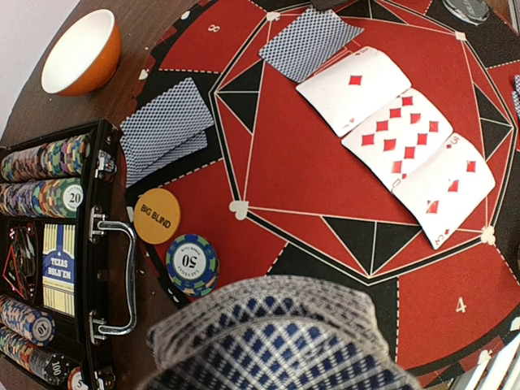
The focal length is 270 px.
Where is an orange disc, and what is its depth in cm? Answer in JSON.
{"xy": [158, 209], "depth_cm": 22.1}
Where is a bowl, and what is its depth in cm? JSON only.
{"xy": [82, 61], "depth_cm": 26.0}
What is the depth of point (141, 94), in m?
0.251
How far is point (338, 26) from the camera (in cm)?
21.9
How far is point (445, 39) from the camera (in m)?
0.204
